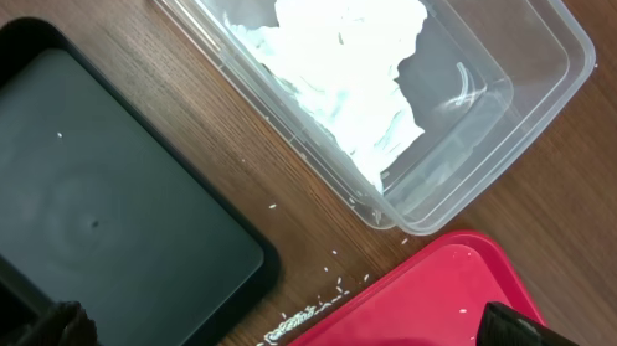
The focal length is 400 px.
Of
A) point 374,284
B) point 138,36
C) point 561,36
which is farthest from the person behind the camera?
point 374,284

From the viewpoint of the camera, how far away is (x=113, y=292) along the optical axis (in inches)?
12.60

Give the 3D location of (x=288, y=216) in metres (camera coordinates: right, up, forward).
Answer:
(-0.018, -0.038, 0.350)

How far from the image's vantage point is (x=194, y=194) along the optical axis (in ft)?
1.09

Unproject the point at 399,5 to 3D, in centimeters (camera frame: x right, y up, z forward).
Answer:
(7.7, 14.3, 35.0)

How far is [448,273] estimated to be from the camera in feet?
1.24

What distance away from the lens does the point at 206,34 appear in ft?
1.10

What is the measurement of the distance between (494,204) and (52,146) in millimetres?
393

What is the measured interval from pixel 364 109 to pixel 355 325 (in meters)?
0.19

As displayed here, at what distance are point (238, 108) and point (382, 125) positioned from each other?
0.406ft

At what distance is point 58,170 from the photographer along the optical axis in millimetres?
312

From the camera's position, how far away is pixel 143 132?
325mm

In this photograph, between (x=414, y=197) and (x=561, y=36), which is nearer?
(x=561, y=36)

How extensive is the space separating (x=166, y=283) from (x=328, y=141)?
178 mm

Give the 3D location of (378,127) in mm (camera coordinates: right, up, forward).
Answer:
(59, 39, 349)

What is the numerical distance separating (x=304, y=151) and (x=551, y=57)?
20.4 centimetres

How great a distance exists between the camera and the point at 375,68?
34.8cm

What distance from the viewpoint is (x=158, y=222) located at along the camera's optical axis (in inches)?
12.86

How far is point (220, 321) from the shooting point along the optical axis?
0.34 m

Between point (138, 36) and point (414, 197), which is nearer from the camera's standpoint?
point (138, 36)

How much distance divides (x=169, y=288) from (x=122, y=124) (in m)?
0.14

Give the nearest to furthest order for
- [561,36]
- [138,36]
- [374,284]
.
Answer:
[561,36] < [138,36] < [374,284]
